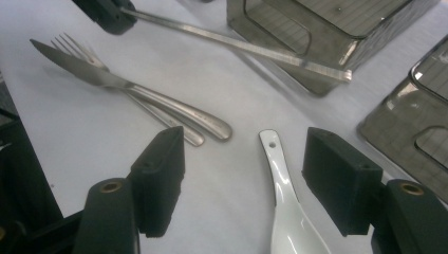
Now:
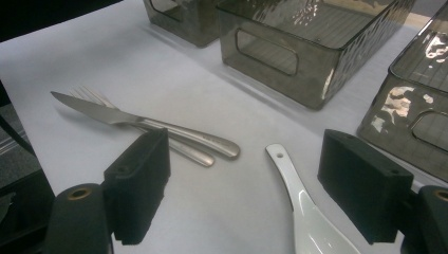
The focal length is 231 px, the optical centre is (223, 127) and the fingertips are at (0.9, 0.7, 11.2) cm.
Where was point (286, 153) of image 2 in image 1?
[279, 143]
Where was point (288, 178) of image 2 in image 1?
[276, 171]
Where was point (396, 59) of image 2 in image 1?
[421, 61]
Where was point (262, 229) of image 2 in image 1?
[243, 217]
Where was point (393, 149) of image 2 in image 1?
[390, 152]
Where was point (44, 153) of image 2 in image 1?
[27, 110]
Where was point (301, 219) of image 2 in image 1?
[282, 215]
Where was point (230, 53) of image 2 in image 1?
[236, 14]
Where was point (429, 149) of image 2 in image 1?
[425, 159]
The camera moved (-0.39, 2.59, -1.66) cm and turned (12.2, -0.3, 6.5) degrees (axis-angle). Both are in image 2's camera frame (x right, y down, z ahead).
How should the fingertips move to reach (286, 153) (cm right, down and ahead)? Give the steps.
Match in image 1: (279, 143)
Lens distortion: small
Corrected for the turn = (279, 143) rotated by (-12.2, 0.3, -6.5) degrees = (287, 187)
Parallax in y = 187 − 153 = 34 px
Pixels from centre = 187 − 127 = 60 px
Depth = (focal length × move down − pixels from centre × move ahead) ÷ parallax = (231 × 2.59 − 60 × (-1.66)) ÷ 34 = (598.29 − (-99.6)) ÷ 34 = 697.89 ÷ 34 = 20.5 cm
Right of the camera = (x − centre x) × depth ÷ focal length = (286 − 223) × 20.5 ÷ 231 = 5.6 cm
Down from the camera = (y − centre y) × depth ÷ focal length = (153 − 127) × 20.5 ÷ 231 = 2.3 cm
Offset = (right, down, depth) − fingertips = (5.6, 2.3, 20.5) − (0.9, 0.7, 11.2) = (4.7, 1.6, 9.3) cm
Would closing now pinch that exact spot? no
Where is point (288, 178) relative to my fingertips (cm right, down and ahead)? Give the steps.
Match in image 1: (276, 171)
Lens distortion: small
Corrected for the turn = (276, 171) rotated by (-12.2, 0.3, -6.5) degrees = (289, 218)
Parallax in y = 218 − 178 = 40 px
Pixels from centre = 218 − 127 = 91 px
Depth = (focal length × move down − pixels from centre × move ahead) ÷ parallax = (231 × 2.59 − 91 × (-1.66)) ÷ 40 = (598.29 − (-151.06)) ÷ 40 = 749.35 ÷ 40 = 18.7 cm
Right of the camera = (x − centre x) × depth ÷ focal length = (288 − 223) × 18.7 ÷ 231 = 5.3 cm
Down from the camera = (y − centre y) × depth ÷ focal length = (178 − 127) × 18.7 ÷ 231 = 4.1 cm
Offset = (right, down, depth) − fingertips = (5.3, 4.1, 18.7) − (0.9, 0.7, 11.2) = (4.4, 3.4, 7.5) cm
Would closing now pinch that exact spot? no
